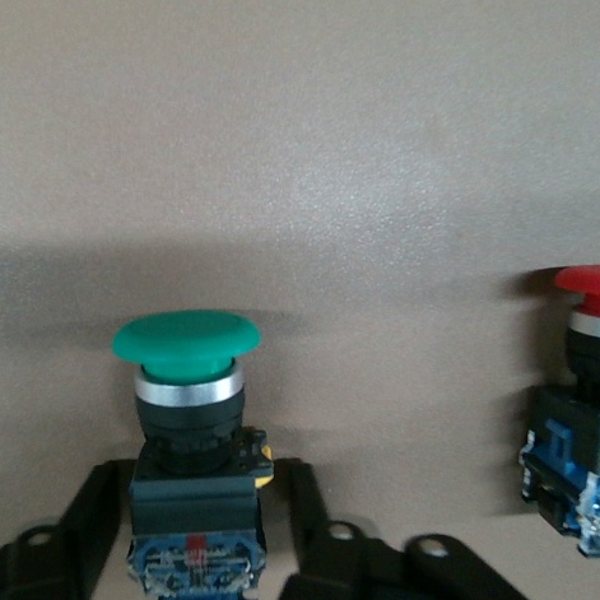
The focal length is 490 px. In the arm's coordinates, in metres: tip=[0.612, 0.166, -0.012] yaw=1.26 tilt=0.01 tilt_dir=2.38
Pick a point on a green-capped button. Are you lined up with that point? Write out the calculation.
Green-capped button: pixel (187, 421)
Where the gripper would land: (202, 487)
Offset right in the picture ~ -0.002 m
Offset up in the picture ~ 0.035 m
Picture right, in the arm's axes = (cos(yaw), sin(yaw)) = (cos(1.26), sin(1.26)) = (0.306, 0.952)
Picture up, in the arm's axes = (-sin(yaw), cos(yaw)) = (-0.952, 0.306)
Move = offset right * picture right + offset up * picture up = -0.002 * (0.306, 0.952) + 0.035 * (-0.952, 0.306) = (-0.034, 0.009) m
New position = tip + move = (0.612, 0.166) + (-0.034, 0.009) = (0.578, 0.175) m
Distance to move = sqrt((-0.034)**2 + 0.009**2) = 0.035 m
Lined up (within 0.02 m)? 0.035 >= 0.02, so no
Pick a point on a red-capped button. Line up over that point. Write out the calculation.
Red-capped button: pixel (594, 435)
Where the gripper would land: (202, 487)
Offset right in the picture ~ 0.107 m
Offset up in the picture ~ 0.028 m
Picture right, in the arm's axes = (cos(yaw), sin(yaw)) = (cos(1.26), sin(1.26)) = (0.306, 0.952)
Picture up, in the arm's axes = (-sin(yaw), cos(yaw)) = (-0.952, 0.306)
Move = offset right * picture right + offset up * picture up = 0.107 * (0.306, 0.952) + 0.028 * (-0.952, 0.306) = (0.006, 0.110) m
New position = tip + move = (0.612, 0.166) + (0.006, 0.110) = (0.618, 0.276) m
Distance to move = sqrt(0.006**2 + 0.110**2) = 0.110 m
Lined up already (within 0.02 m)? 0.110 >= 0.02, so no
